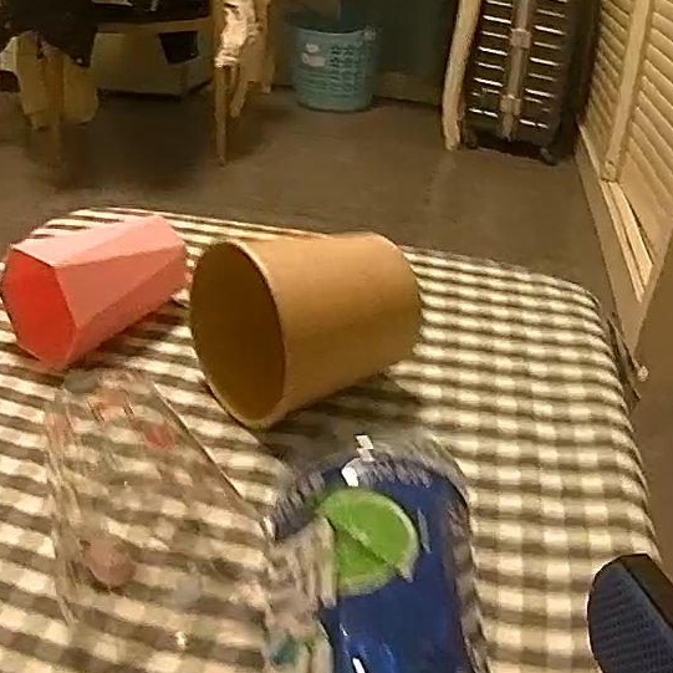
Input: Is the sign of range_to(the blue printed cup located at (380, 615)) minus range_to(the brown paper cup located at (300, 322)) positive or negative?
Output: Negative.
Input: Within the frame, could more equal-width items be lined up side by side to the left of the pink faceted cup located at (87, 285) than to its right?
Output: No.
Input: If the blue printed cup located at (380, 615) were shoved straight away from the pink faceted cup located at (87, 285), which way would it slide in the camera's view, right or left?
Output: Right.
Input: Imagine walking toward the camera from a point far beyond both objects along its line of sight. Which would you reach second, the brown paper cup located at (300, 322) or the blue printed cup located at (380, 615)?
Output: The blue printed cup.
